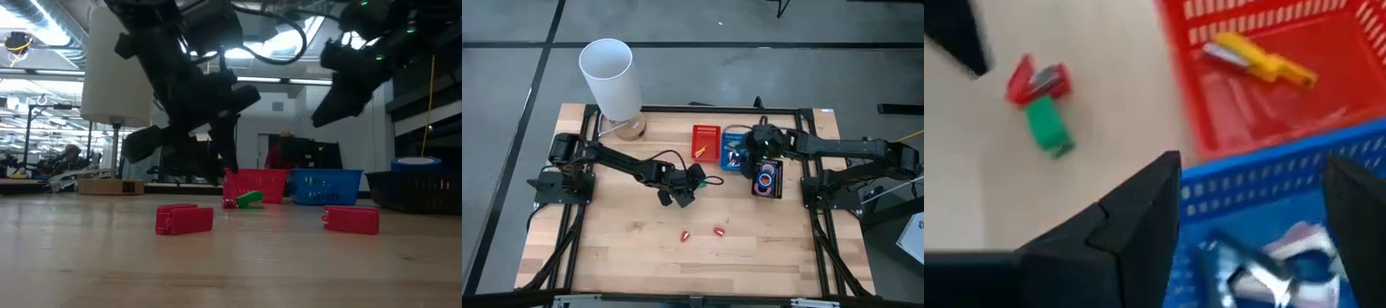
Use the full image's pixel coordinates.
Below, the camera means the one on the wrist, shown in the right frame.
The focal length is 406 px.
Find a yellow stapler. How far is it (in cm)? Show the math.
Position in the image: (1257, 60)
Edges: (1213, 40), (1312, 84)
Apparent size = √((1312 - 1213)² + (84 - 40)²) = 108 px
Real size ≈ 7.4 cm
Distance = focal length × real size / apparent size = 406 × 7.4 / 108 = 27.8 cm
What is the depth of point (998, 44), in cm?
29.8
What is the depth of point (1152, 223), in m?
0.074
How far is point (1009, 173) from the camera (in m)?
0.253
